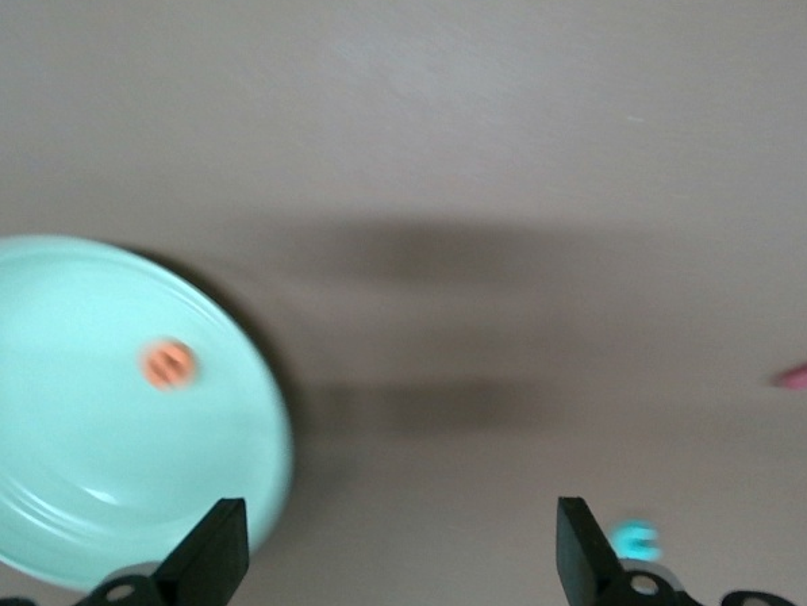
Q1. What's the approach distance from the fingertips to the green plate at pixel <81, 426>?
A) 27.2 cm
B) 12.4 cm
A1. B

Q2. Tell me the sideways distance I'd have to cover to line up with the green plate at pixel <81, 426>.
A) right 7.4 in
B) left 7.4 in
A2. B

